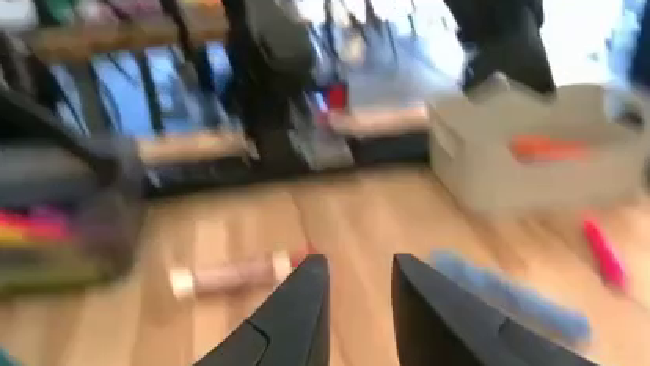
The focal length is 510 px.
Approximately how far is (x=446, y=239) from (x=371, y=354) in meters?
0.149

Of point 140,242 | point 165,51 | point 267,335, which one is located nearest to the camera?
point 267,335

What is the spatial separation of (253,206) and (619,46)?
3822mm

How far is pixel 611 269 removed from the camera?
1.268 ft

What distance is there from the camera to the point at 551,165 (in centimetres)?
44.3

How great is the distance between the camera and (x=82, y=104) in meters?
1.494

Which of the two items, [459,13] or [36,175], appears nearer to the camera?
[459,13]

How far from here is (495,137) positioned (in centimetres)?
56.7

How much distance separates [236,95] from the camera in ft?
1.708

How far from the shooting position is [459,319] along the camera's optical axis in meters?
0.075

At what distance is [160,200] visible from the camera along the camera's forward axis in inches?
21.09

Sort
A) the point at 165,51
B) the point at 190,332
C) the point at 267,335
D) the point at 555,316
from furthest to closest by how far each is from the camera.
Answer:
1. the point at 165,51
2. the point at 190,332
3. the point at 555,316
4. the point at 267,335

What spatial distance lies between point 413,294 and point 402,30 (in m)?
4.081

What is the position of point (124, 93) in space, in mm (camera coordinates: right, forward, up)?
(-956, 2435, 427)

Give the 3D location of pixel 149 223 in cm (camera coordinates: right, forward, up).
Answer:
(-17.2, 49.9, -4.0)

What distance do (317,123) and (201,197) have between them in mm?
162

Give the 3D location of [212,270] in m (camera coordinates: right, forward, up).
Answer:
(-0.088, 0.398, -0.069)

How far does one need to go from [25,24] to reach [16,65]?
0.432 feet

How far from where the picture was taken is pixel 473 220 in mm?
472

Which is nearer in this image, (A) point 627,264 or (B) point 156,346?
(B) point 156,346

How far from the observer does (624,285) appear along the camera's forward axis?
1.248ft

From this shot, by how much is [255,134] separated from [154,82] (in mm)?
2271

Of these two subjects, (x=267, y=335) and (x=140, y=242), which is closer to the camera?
(x=267, y=335)
